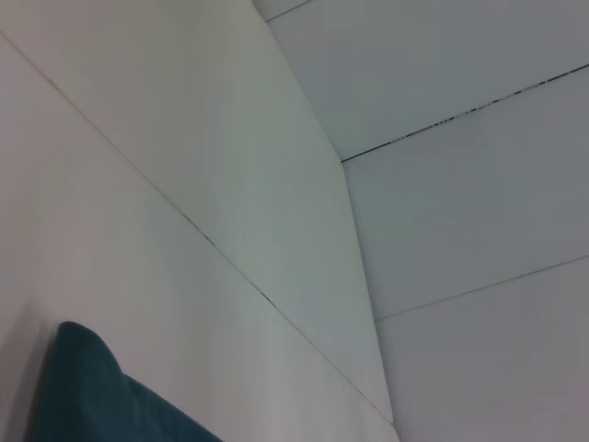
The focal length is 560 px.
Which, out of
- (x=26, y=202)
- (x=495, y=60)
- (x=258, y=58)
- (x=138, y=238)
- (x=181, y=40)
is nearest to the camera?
(x=26, y=202)

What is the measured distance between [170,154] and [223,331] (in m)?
0.148

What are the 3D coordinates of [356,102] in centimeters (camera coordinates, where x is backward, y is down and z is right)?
(-110.5, -24.1, 13.3)

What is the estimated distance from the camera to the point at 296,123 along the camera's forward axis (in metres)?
0.935

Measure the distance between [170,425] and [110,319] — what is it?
7.2 centimetres

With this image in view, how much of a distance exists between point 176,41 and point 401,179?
69.6 cm

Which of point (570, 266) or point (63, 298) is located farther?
point (570, 266)

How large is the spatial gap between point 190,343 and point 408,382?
0.646 metres

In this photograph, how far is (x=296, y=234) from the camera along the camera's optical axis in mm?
723

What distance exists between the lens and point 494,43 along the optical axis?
3.371 feet

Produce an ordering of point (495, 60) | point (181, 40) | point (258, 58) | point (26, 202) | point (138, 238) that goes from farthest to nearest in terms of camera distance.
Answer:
point (495, 60) > point (258, 58) > point (181, 40) > point (138, 238) > point (26, 202)

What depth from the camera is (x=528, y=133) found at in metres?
1.072

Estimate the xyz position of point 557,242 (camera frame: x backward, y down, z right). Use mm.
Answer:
(-949, 29, 450)

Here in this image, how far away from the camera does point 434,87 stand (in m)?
1.092

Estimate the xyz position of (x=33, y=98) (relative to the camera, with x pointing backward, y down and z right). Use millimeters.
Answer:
(-314, -70, -141)

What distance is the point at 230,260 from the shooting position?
19.46 inches

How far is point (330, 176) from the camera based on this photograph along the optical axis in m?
1.066

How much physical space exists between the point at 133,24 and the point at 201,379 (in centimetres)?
29.5

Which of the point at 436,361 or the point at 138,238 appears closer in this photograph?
the point at 138,238

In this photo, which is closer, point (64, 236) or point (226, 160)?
point (64, 236)

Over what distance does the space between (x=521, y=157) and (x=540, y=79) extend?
0.171 metres

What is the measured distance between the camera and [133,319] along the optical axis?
0.332 meters

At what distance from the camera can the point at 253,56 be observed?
31.89 inches
